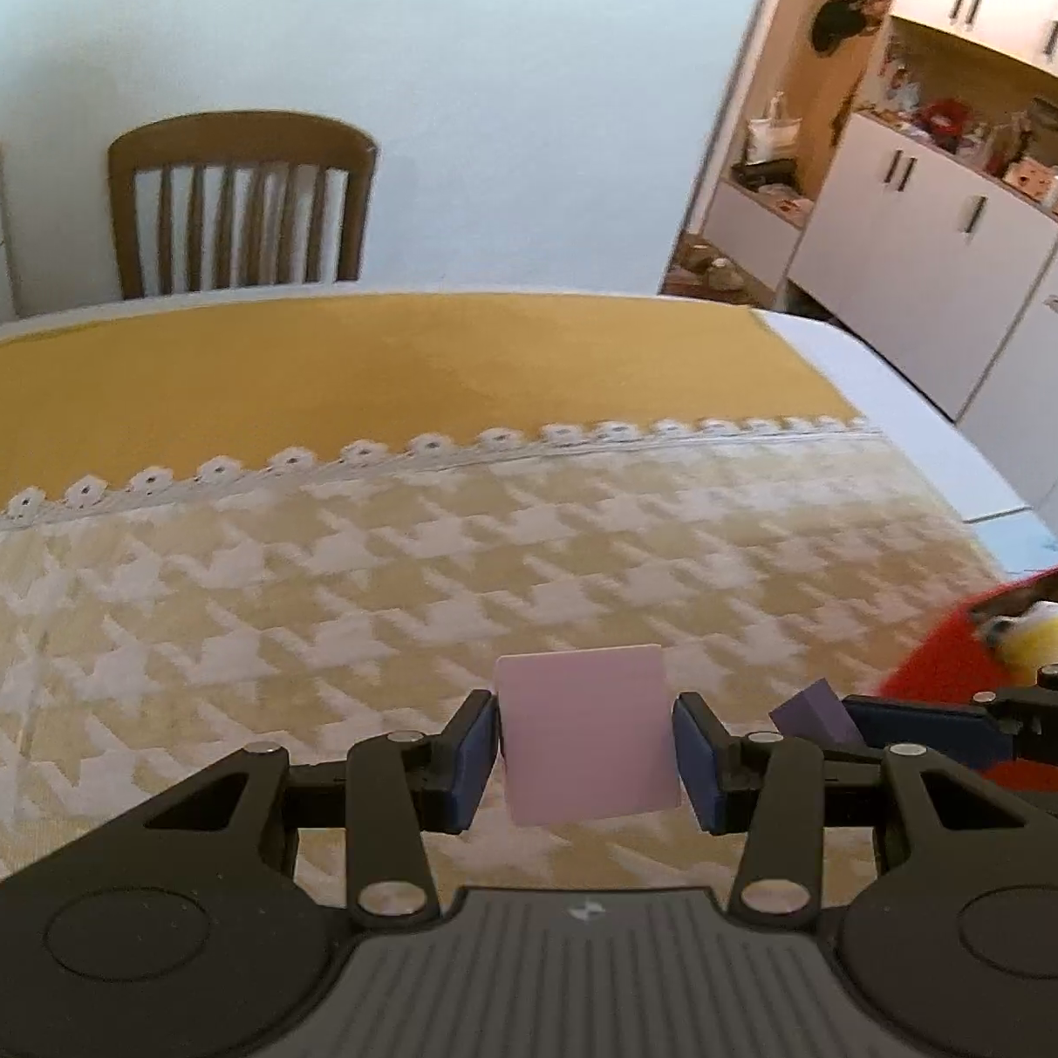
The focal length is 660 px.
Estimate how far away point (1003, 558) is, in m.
0.392
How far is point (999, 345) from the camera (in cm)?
168.8
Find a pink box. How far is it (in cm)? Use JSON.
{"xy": [583, 718], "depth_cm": 15.1}
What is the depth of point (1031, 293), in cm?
153.8
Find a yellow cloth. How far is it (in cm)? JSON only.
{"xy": [113, 399], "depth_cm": 28.0}
